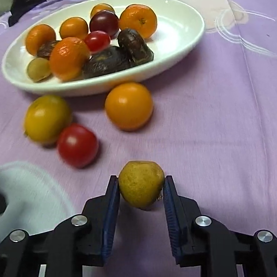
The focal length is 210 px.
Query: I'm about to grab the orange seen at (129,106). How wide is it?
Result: approximately 3.7 cm
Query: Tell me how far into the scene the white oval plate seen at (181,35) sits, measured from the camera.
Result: approximately 22.9 cm
